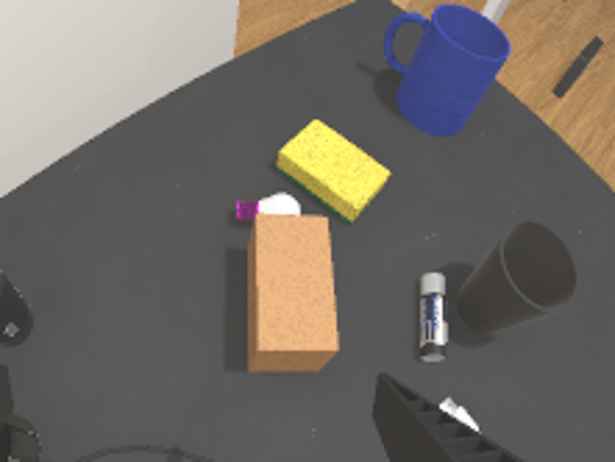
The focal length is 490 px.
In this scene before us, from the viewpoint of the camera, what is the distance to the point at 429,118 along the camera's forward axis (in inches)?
19.32

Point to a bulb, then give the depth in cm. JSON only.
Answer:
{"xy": [268, 207], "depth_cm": 39.1}

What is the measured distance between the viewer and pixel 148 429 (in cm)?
31.4

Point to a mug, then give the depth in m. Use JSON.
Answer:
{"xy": [446, 68], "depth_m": 0.436}

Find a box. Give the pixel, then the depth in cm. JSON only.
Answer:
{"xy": [290, 296], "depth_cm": 31.9}

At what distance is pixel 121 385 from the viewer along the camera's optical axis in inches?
12.78

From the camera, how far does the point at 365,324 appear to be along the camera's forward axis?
1.275ft

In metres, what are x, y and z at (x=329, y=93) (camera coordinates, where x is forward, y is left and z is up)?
(0.507, -0.025, 0.145)

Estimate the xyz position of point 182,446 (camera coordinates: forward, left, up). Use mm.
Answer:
(314, 85, -151)

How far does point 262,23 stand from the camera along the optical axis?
173.8cm

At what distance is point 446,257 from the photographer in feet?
1.432

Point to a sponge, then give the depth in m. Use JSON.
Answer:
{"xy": [332, 171], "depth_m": 0.419}

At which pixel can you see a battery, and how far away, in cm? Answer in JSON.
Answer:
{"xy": [432, 318], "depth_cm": 38.2}

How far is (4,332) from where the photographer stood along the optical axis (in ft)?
0.959

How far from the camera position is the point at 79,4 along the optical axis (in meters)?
0.590

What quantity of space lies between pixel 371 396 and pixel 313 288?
0.105 meters
